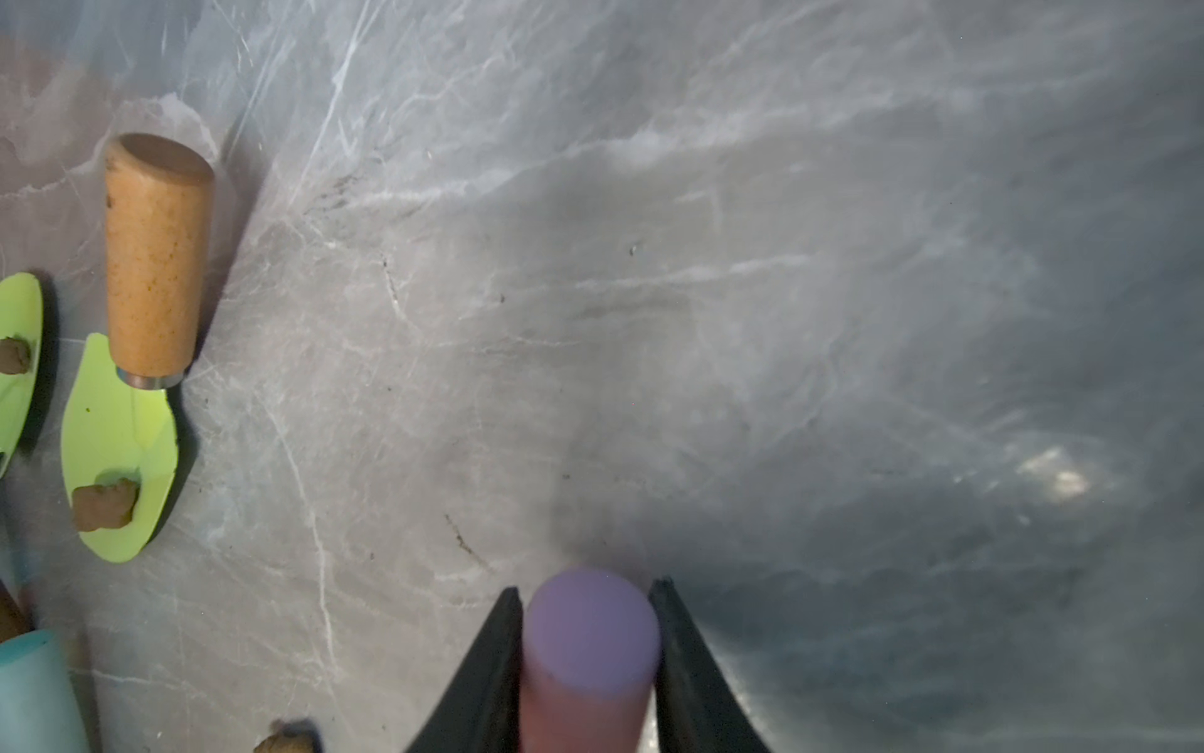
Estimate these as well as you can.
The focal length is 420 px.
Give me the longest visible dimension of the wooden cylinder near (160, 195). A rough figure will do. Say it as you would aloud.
Nine centimetres.
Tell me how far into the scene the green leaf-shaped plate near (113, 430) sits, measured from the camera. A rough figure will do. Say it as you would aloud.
Eighteen centimetres.
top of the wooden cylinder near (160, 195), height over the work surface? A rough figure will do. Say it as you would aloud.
Four centimetres.
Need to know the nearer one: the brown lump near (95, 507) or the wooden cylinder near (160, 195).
The wooden cylinder.
